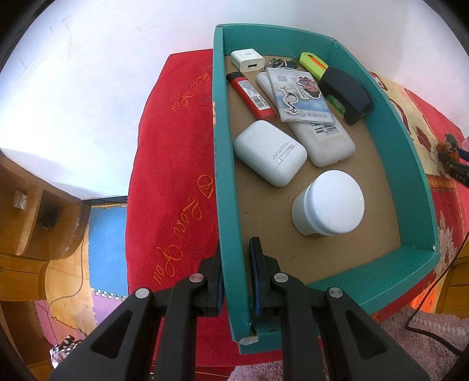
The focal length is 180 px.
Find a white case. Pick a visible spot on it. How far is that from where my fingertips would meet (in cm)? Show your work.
Where the fingertips would meet: at (234, 243), depth ≈ 13.1 cm
White case: at (269, 152), depth ≈ 12.5 cm
Ahead = object depth - fingertip depth = 12.5 - 13.1 = -0.6 cm
Right of the fingertips ≈ 2.5 cm
Down from the fingertips ≈ -6.6 cm
Distance = √(ahead² + right² + down²) = √((-0.6)² + 2.5² + (-6.6)²) = 7.1 cm
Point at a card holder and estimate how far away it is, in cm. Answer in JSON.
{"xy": [299, 93], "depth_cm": 15.0}
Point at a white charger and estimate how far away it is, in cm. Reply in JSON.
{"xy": [248, 60], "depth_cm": 17.4}
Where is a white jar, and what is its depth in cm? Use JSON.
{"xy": [329, 204], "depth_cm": 9.1}
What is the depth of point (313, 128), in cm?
14.2
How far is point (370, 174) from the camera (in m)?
0.150
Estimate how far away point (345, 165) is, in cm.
14.9
